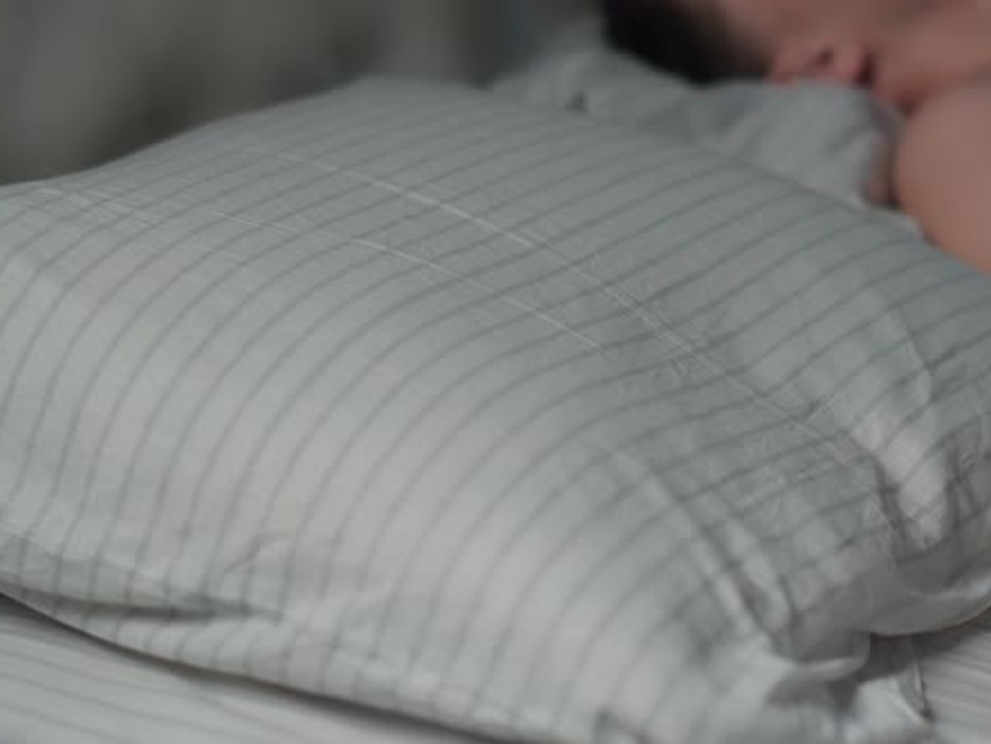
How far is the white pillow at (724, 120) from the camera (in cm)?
221.1
